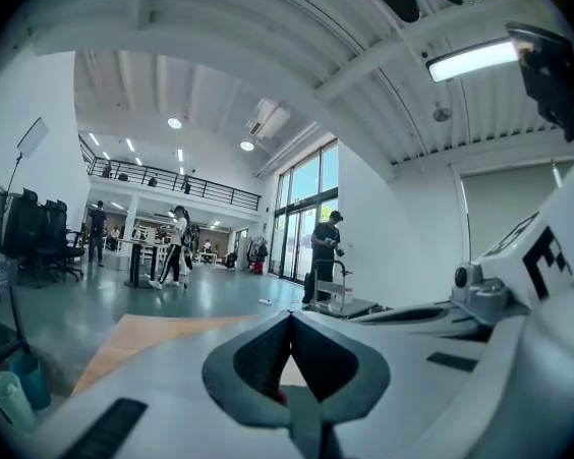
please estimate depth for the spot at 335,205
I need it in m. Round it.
roughly 3.9 metres

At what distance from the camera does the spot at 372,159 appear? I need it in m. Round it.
roughly 2.0 metres

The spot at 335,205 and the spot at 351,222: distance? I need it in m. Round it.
roughly 1.0 metres

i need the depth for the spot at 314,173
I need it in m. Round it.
roughly 4.8 metres

